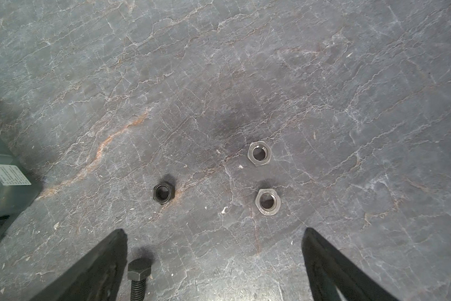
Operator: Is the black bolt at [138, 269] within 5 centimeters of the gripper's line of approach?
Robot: no
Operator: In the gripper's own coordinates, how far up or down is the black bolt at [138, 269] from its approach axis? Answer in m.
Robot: down: 0.099 meters
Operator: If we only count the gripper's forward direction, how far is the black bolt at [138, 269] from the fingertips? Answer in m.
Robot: 0.043 meters
